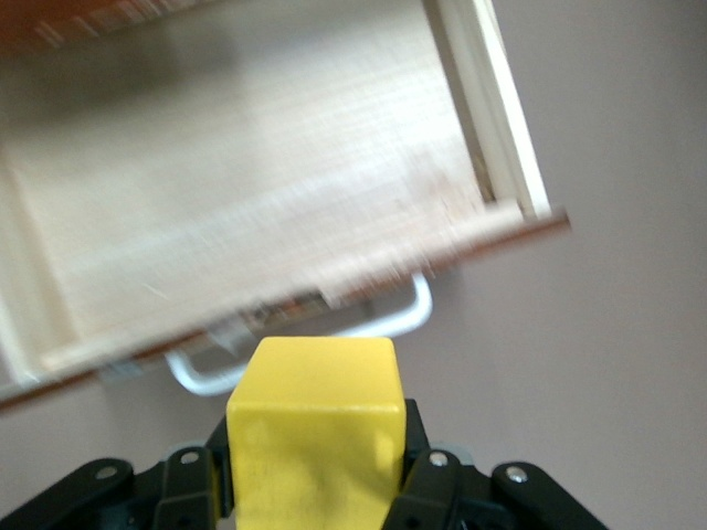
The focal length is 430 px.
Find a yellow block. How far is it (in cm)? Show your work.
Position in the image: (315, 413)
Edge pixels: (229, 433), (404, 433)
Apparent size = 404 - 229 = 175 px
True size ~ 4.8 cm
Distance = focal length * true size / apparent size = 430 * 4.8 / 175 = 11.8 cm
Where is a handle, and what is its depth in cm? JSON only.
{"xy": [212, 383], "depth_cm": 26.1}
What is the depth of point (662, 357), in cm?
42.3
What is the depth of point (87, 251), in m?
0.280
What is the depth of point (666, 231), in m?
0.423
